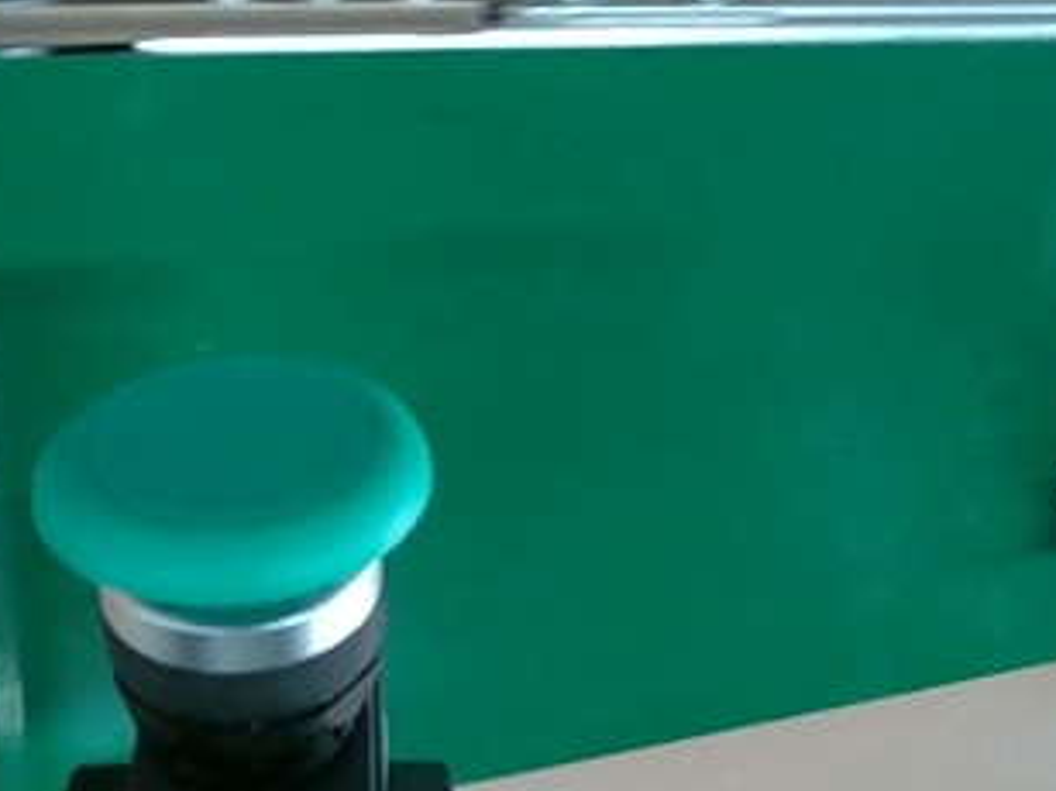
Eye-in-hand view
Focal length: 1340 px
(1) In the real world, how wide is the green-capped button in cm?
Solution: approximately 4.0 centimetres
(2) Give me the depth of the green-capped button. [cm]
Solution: approximately 13.1 centimetres
